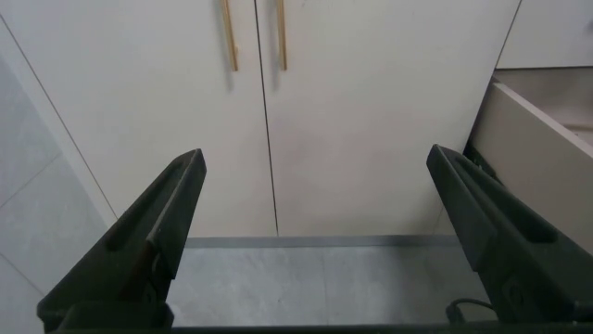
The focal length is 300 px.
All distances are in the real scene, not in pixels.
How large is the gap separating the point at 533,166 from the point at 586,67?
0.23m

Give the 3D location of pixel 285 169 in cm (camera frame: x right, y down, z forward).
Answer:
(-2.3, -0.2, 63.7)

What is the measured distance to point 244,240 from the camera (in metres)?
0.84

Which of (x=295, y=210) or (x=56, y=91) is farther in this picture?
(x=295, y=210)

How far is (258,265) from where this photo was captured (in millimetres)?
815

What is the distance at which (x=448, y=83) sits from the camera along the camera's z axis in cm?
52.7

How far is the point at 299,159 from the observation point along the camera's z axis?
0.62 metres

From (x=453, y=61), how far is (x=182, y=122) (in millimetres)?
491

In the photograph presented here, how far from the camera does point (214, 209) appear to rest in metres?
0.71

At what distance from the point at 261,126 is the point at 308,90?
0.369 feet

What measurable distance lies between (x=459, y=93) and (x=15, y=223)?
820 mm

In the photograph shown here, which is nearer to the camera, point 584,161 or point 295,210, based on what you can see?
point 584,161

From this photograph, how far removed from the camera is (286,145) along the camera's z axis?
1.974 feet

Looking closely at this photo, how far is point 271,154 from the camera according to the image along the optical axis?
24.22 inches

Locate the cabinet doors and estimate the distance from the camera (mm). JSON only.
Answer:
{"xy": [269, 110], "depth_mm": 556}

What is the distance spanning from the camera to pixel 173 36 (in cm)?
47.5

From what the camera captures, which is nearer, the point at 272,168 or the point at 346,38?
the point at 346,38

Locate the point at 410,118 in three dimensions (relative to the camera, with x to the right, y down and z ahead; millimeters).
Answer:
(214, -98, 569)
